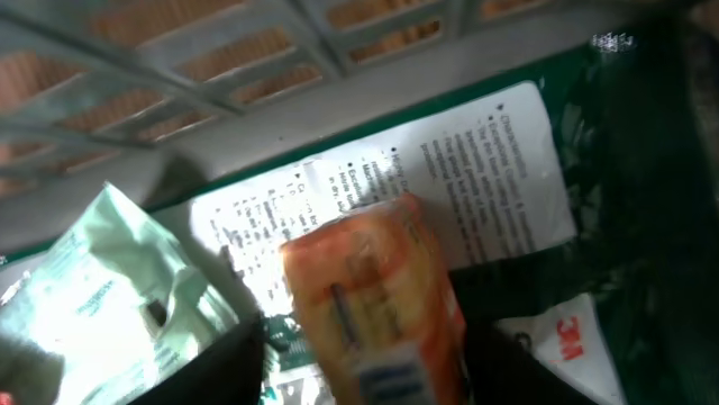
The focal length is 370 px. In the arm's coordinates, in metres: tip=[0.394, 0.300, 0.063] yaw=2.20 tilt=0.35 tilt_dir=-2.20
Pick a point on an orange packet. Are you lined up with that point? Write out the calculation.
Orange packet: pixel (376, 294)
Spot straight below the gripper: (358, 332)
Error right in the image ≈ 0.006 m
Error up in the image ≈ 0.019 m
Image right, in the arm's axes = (cos(yaw), sin(yaw)) = (cos(2.20), sin(2.20)) = (-0.589, 0.808)
Image up, in the arm's axes = (-sin(yaw), cos(yaw)) = (-0.808, -0.589)
Move = error right · image right + error up · image up = 0.006 · (-0.589, 0.808) + 0.019 · (-0.808, -0.589) = (-0.019, -0.006) m
Goal = tip + move = (0.394, 0.300) + (-0.019, -0.006) = (0.375, 0.294) m
Distance to move = √((-0.019)² + (-0.006)²) = 0.01992 m
Lined up (within 0.02 m)? 0.01992 < 0.02, so yes
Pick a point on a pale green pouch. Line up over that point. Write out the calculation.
Pale green pouch: pixel (101, 294)
Spot straight below the gripper: (358, 332)
Error right in the image ≈ -0.085 m
Error up in the image ≈ 0.001 m
Image right, in the arm's axes = (cos(yaw), sin(yaw)) = (cos(2.20), sin(2.20)) = (-0.589, 0.808)
Image up, in the arm's axes = (-sin(yaw), cos(yaw)) = (-0.808, -0.589)
Move = error right · image right + error up · image up = -0.085 · (-0.589, 0.808) + 0.001 · (-0.808, -0.589) = (0.049, -0.069) m
Goal = tip + move = (0.394, 0.300) + (0.049, -0.069) = (0.443, 0.231) m
Distance to move = √(0.049² + (-0.069)²) = 0.085 m
Lined up already (within 0.02 m)? 0.085 ≥ 0.02, so no
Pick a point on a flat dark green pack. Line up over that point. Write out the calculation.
Flat dark green pack: pixel (472, 169)
Spot straight below the gripper: (358, 332)
Error right in the image ≈ 0.032 m
Error up in the image ≈ 0.042 m
Image right, in the arm's axes = (cos(yaw), sin(yaw)) = (cos(2.20), sin(2.20)) = (-0.589, 0.808)
Image up, in the arm's axes = (-sin(yaw), cos(yaw)) = (-0.808, -0.589)
Move = error right · image right + error up · image up = 0.032 · (-0.589, 0.808) + 0.042 · (-0.808, -0.589) = (-0.053, 0.001) m
Goal = tip + move = (0.394, 0.300) + (-0.053, 0.001) = (0.341, 0.301) m
Distance to move = √((-0.053)² + 0.001²) = 0.053 m
Lined up already (within 0.02 m)? 0.053 ≥ 0.02, so no
